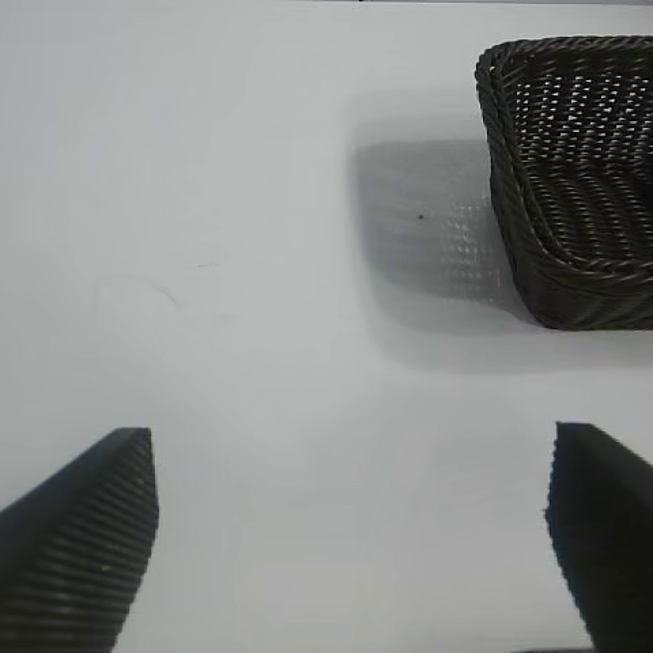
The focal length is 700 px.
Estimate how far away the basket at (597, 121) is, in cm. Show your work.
True size ≈ 18.5 cm
Edges: (631, 37), (631, 328)
Size in pixels = 328 - 37 = 291 px
Depth = focal length × true size / size in pixels = 700 × 18.5 / 291 = 44.5 cm
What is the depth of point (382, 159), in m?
0.529
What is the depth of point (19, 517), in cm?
8.7
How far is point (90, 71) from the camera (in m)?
0.574
